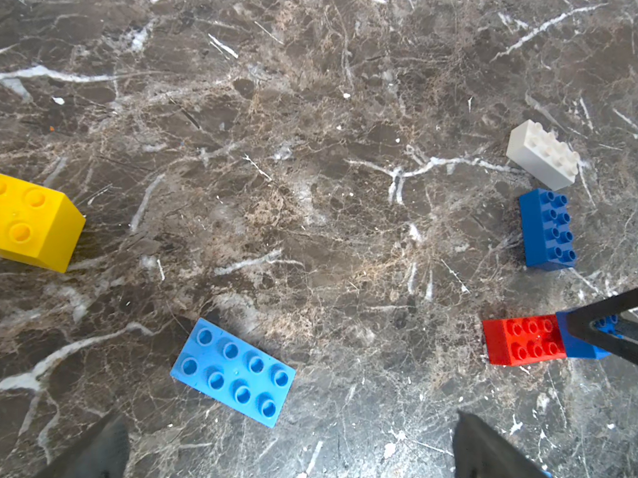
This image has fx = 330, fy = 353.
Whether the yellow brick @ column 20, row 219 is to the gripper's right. No
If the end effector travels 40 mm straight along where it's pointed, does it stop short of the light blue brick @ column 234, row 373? Yes
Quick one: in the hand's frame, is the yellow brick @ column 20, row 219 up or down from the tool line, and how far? 31 mm up
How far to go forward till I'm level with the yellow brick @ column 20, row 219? 77 mm
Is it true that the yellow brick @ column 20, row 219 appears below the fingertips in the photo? No
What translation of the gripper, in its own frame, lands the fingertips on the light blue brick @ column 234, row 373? 31 mm left, then 51 mm down, then 70 mm forward
